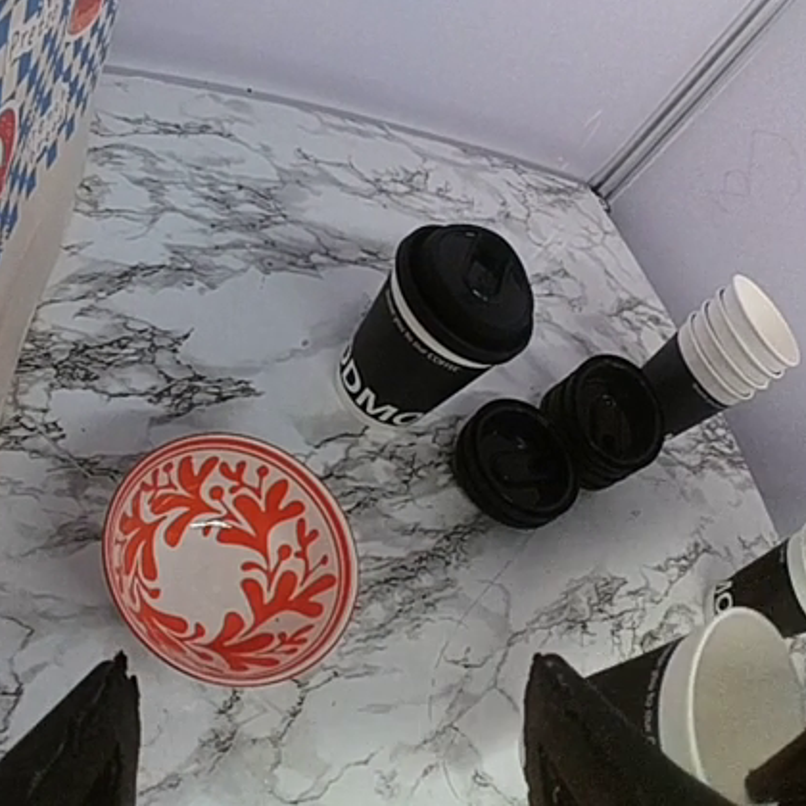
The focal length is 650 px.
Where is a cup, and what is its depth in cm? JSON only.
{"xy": [451, 315], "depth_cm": 32.5}
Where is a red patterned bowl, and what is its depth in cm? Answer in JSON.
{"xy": [229, 551], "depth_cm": 31.0}
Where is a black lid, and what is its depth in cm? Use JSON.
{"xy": [459, 273], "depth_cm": 33.7}
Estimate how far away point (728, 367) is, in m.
0.438
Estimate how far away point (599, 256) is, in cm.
70.5
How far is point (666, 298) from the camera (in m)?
0.781
